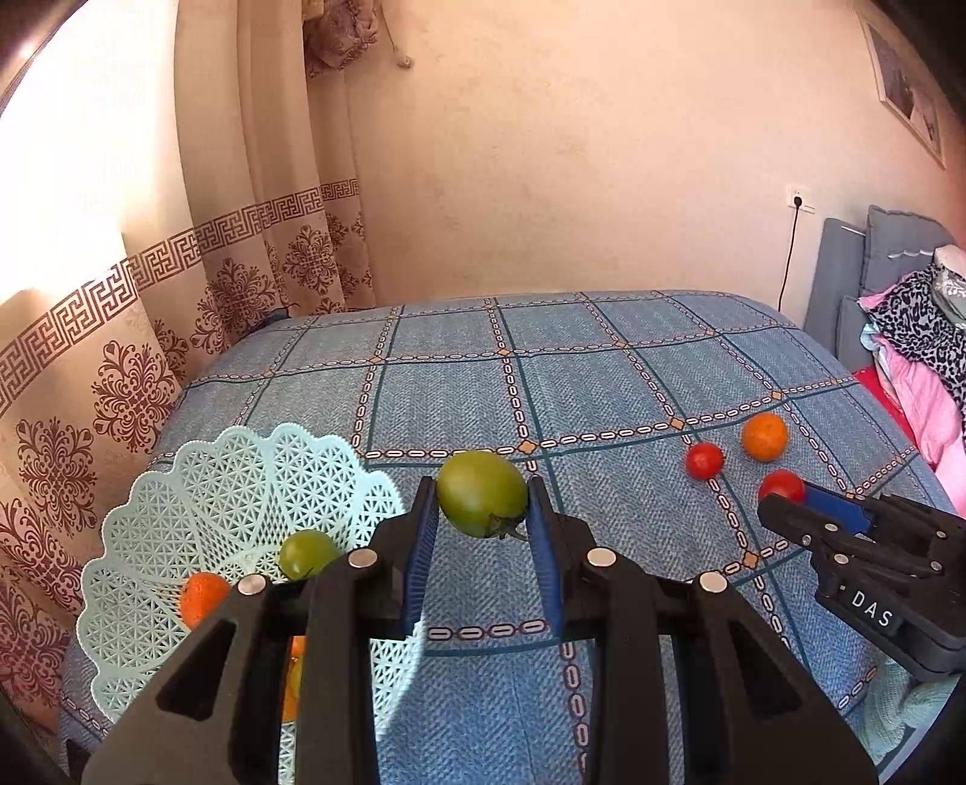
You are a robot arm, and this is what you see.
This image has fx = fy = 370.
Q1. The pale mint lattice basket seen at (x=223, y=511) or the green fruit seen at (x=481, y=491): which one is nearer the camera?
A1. green fruit

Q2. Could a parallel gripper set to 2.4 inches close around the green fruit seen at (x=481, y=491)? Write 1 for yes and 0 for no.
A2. 1

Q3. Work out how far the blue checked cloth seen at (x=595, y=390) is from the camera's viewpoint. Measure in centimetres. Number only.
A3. 31

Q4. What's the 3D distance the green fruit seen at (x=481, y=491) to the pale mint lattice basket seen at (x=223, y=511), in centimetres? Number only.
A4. 20

